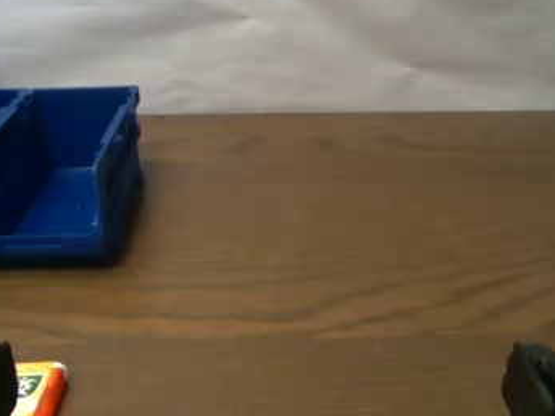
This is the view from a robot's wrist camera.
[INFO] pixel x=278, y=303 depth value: 14 inches
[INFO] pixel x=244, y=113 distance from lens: 24 inches
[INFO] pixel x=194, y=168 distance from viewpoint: 20 inches
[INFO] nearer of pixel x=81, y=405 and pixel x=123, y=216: pixel x=81, y=405
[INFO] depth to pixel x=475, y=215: 17 inches
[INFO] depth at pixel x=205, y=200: 18 inches
